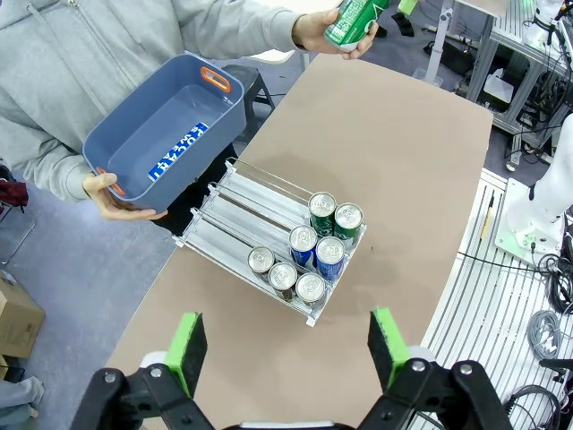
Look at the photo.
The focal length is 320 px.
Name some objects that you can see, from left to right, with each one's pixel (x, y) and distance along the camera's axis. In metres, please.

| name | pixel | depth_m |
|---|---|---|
| metal can rack | [250, 207] | 0.766 |
| black stool | [256, 90] | 1.711 |
| silver-topped dark can | [260, 260] | 0.585 |
| silver-topped dark can | [283, 277] | 0.566 |
| blue soda can | [303, 238] | 0.574 |
| silver-topped dark can | [310, 288] | 0.554 |
| blue soda can | [329, 250] | 0.560 |

